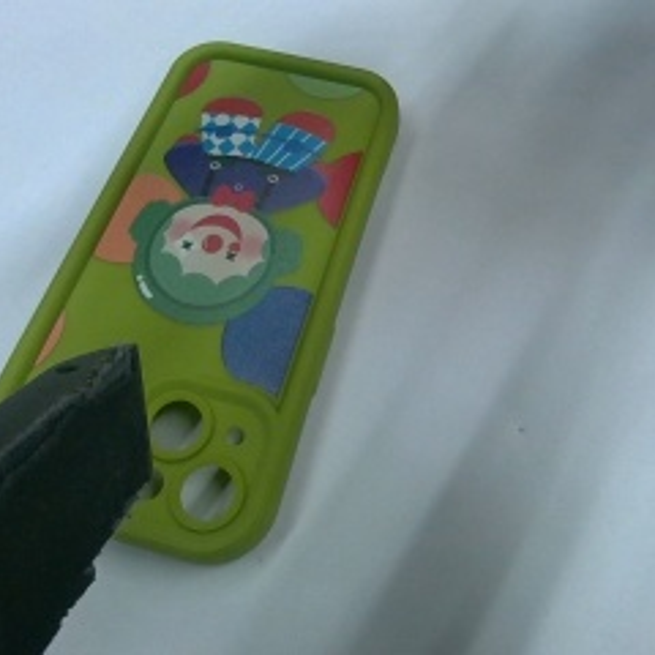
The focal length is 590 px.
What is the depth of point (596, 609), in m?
0.138
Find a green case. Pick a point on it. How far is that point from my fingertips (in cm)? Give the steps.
Where the fingertips would meet: at (432, 367), depth ≈ 11.4 cm
Green case: at (203, 274), depth ≈ 16.0 cm
Ahead = object depth − fingertip depth = 16.0 − 11.4 = 4.6 cm
Right of the fingertips ≈ -5.8 cm
Down from the fingertips ≈ -2.2 cm
Straight-line distance = √(ahead² + right² + down²) = √(4.6² + (-5.8)² + (-2.2)²) = 7.7 cm
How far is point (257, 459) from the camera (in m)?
0.139
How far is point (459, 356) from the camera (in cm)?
16.3
